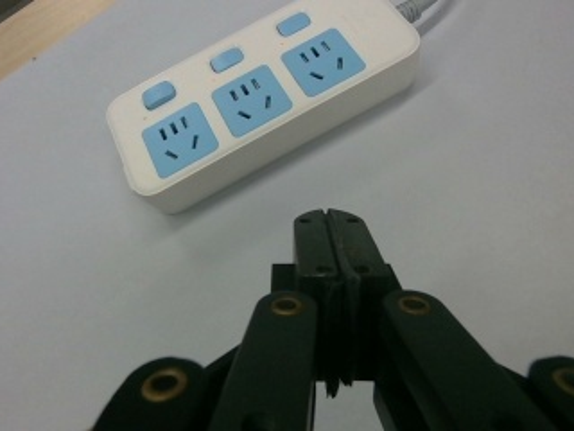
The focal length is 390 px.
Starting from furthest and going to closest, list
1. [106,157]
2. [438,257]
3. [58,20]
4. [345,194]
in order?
[58,20]
[106,157]
[345,194]
[438,257]

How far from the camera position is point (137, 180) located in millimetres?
198

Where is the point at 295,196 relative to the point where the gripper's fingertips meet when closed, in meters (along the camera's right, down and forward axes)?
(-0.007, -0.018, 0.098)

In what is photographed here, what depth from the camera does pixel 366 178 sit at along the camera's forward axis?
20.8cm

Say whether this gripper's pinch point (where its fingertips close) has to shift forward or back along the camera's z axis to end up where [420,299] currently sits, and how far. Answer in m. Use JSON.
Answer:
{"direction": "back", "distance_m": 0.039}

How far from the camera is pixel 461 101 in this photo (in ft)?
0.704

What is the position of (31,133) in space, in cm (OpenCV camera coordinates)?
(-17.2, -5.5, 26.4)

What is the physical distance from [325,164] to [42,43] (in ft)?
0.924

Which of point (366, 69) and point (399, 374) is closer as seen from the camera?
point (399, 374)

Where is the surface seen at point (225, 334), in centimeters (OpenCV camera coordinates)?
(-3.0, 5.8, 19.1)

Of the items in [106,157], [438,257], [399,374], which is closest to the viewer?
[399,374]

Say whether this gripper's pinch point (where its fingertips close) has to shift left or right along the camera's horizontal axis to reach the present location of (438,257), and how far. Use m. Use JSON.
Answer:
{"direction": "right", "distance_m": 0.062}

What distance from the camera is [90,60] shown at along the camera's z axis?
0.279 m

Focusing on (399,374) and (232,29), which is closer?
(399,374)

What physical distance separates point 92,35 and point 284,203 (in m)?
0.207

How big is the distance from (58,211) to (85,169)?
1.17 inches

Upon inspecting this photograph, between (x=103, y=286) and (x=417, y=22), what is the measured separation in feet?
0.791

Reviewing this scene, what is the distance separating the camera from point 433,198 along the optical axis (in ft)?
0.647

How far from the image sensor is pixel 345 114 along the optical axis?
210 mm

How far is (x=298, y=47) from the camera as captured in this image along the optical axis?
0.681 feet

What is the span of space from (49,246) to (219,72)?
14.1cm

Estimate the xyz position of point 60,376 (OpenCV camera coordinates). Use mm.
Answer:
(-115, 82, 198)

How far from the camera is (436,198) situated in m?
0.197

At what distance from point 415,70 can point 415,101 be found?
18mm

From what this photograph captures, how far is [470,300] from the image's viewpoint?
0.177 meters

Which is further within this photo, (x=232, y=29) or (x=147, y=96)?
(x=232, y=29)

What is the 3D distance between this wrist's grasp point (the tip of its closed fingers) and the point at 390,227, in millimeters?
92
